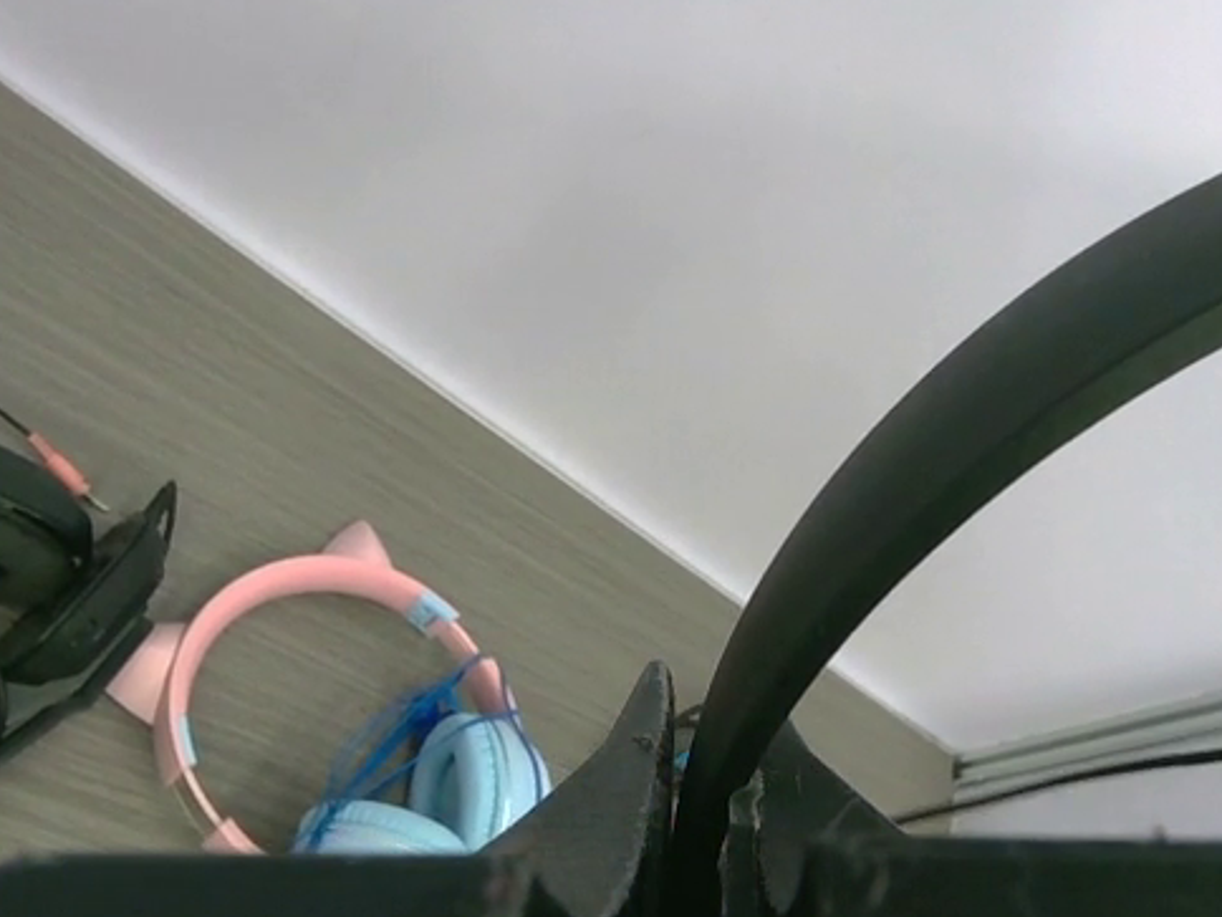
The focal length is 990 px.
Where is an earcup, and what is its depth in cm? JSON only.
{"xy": [362, 829], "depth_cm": 45.2}
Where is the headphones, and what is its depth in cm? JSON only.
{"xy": [480, 774], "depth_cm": 50.1}
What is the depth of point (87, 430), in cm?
48.1
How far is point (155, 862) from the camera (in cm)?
3.4
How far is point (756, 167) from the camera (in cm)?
51.6
